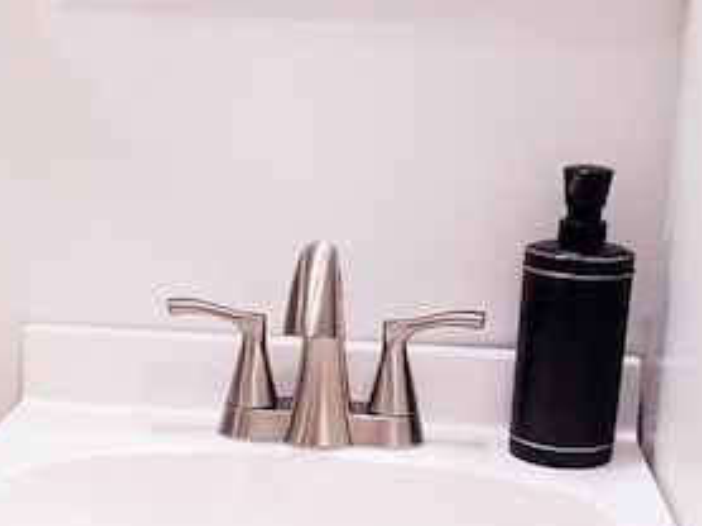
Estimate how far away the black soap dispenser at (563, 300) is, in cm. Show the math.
Edge pixels: (585, 165), (561, 469)
Real size ≈ 21.9 cm
Apparent size = sqrt((585 - 561)^2 + (469 - 165)^2) = 305 px
Focal length ≈ 1440 px
Depth = focal length * real size / apparent size = 1440 * 21.9 / 305 = 103.4 cm
